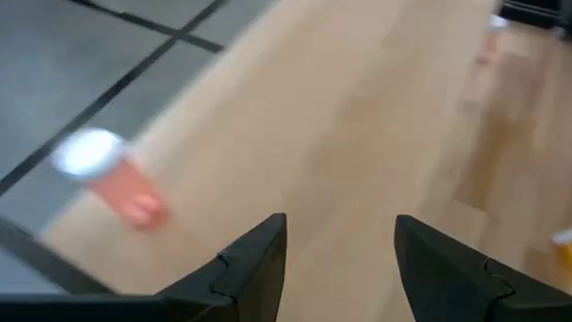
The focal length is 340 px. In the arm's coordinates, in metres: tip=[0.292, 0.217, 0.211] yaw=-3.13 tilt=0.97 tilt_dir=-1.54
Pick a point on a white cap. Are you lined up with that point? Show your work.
White cap: at (88, 153)
Spot straight below the gripper: (341, 303)
Gap right in the image ≈ -0.117 m
Gap up in the image ≈ 0.049 m
Image right, in the arm's axes = (cos(yaw), sin(yaw)) = (cos(-3.13), sin(-3.13)) = (-1.000, -0.012)
Image up, in the arm's axes = (-sin(yaw), cos(yaw)) = (0.012, -1.000)
Move = gap right · image right + gap up · image up = -0.117 · (-1.000, -0.012) + 0.049 · (0.012, -1.000) = (0.118, -0.048) m
New position = tip + move = (0.292, 0.217) + (0.118, -0.048) = (0.410, 0.169) m
Distance to move = √(0.118² + (-0.048)²) = 0.127 m
Lined up (within 0.02 m)? 0.127 ≥ 0.02, so no
